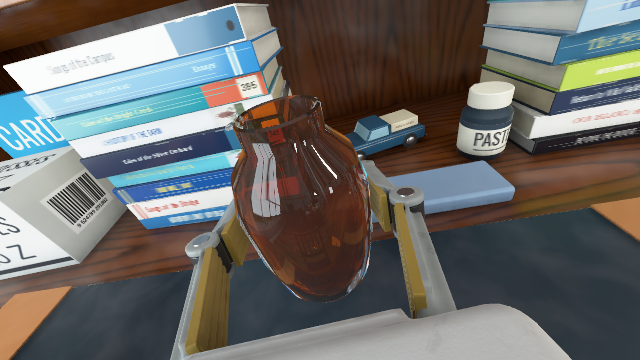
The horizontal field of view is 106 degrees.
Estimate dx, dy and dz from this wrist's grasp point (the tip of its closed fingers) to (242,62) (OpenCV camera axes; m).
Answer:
(-0.062, -0.121, 0.049)

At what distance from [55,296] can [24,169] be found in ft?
0.560

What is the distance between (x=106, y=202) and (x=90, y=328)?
0.694 ft

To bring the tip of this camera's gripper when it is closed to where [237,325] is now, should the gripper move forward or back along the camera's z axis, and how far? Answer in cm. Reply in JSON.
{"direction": "forward", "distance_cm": 3.7}

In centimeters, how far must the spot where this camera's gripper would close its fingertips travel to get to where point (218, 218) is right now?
21.6

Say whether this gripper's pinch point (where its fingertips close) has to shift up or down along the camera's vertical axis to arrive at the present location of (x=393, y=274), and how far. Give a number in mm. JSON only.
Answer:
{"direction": "down", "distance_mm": 72}

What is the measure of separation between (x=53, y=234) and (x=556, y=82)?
2.050 ft

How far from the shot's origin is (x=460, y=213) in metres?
0.262

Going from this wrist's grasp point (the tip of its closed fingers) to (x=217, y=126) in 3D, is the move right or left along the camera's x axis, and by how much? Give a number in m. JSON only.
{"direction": "left", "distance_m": 0.102}

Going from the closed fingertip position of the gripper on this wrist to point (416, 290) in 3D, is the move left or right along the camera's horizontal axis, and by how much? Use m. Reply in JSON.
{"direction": "right", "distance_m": 0.038}

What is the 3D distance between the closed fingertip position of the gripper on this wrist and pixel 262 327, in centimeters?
12.2

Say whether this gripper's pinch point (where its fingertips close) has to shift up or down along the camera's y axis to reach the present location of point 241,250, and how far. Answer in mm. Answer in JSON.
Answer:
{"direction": "down", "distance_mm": 28}

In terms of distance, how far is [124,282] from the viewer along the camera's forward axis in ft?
0.902

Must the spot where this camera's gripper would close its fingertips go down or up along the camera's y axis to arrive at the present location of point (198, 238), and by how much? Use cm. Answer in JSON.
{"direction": "down", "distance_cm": 1.8}

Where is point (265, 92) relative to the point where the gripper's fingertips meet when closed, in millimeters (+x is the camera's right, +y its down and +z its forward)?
(-45, -101, 71)

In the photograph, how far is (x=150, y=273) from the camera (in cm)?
28.5

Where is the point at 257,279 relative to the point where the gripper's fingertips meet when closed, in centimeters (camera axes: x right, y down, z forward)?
(-5.3, 8.6, 7.0)

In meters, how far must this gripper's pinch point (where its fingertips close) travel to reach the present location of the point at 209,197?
0.195

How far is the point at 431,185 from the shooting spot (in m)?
0.278

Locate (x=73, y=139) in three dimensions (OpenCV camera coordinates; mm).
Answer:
(-264, -43, 259)
